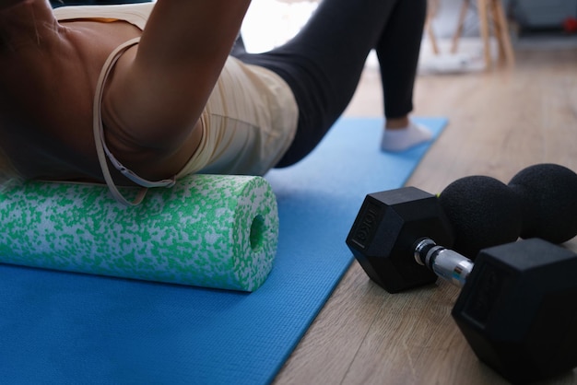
Query: the black hex dumbbell at (397, 236) how wide
Give it in inches.
Result: 4.2
Query: If you stretched a string from the dumbbell handle at (443, 262) straight to the black foam massage ball at (481, 213), how long would it be, in inches?
Result: 3.9
Query: I'm curious how wide the black foam massage ball at (481, 213) is. Give it in inches.
Result: 3.5
Query: Looking at the picture, what's the actual width of the dumbbell handle at (443, 262), in inches?
Result: 1.1
